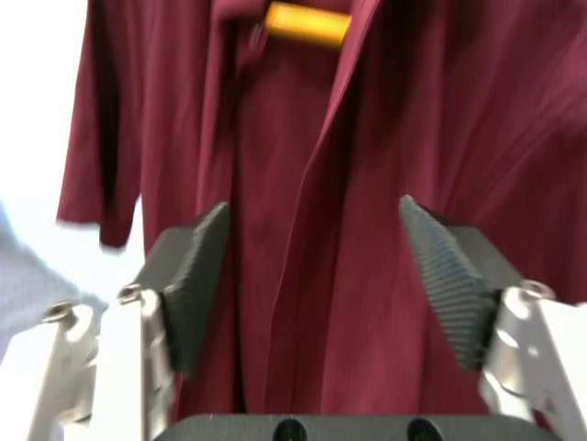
Which is nearer to the camera, would you say: pixel (49, 207) or pixel (26, 319)? Tell me briefly.
Between pixel (26, 319) and pixel (49, 207), the nearer to the camera turns out to be pixel (26, 319).
How far away does pixel (27, 186) sit from the point where this was shot, in metres? Tell me briefly.
The camera is separated from pixel (27, 186) by 0.939m.
Calculate the distance from pixel (27, 186) to pixel (26, 319). I need it in metres. Tell me briefly.
The 3D distance between pixel (27, 186) and pixel (26, 319) comes to 0.421m.
